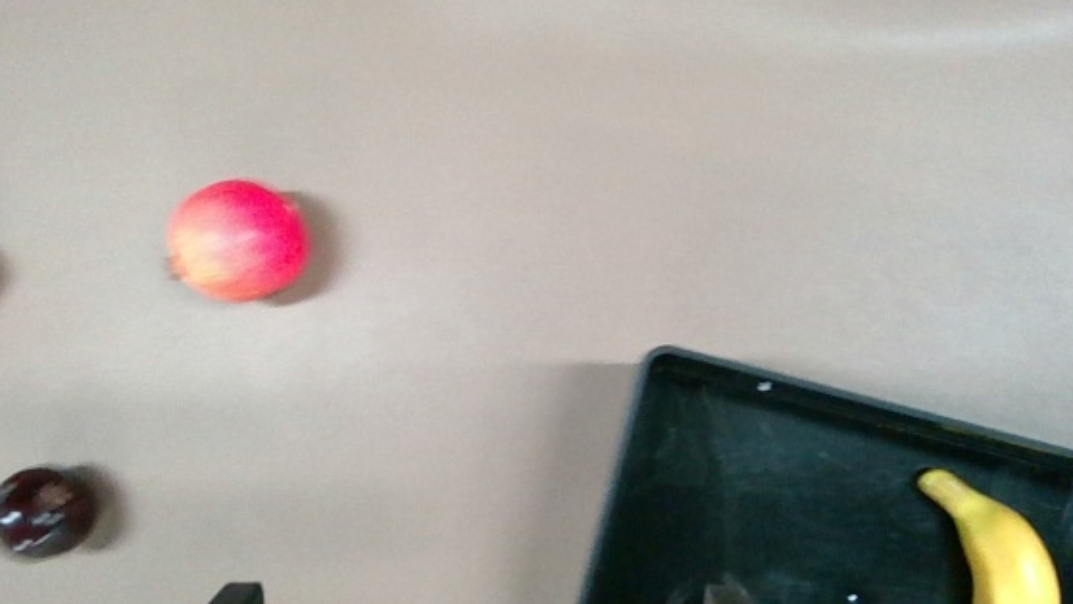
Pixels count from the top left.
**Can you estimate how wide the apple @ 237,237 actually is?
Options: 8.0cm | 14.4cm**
8.0cm

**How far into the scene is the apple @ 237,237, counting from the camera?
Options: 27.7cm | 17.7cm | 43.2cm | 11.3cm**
43.2cm

